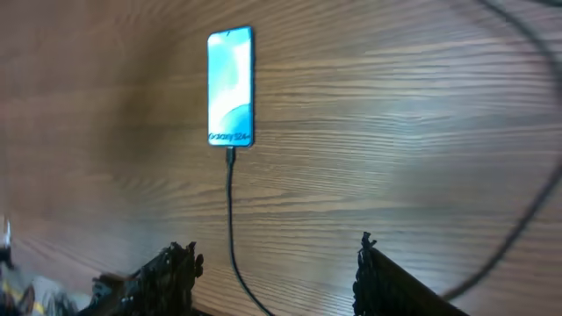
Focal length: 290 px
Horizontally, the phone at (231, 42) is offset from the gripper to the left.
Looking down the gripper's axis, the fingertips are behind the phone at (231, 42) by 0.339 m.
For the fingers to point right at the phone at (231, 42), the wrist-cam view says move up.
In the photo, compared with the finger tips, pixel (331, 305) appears lower.
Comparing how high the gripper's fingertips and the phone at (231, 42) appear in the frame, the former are lower.
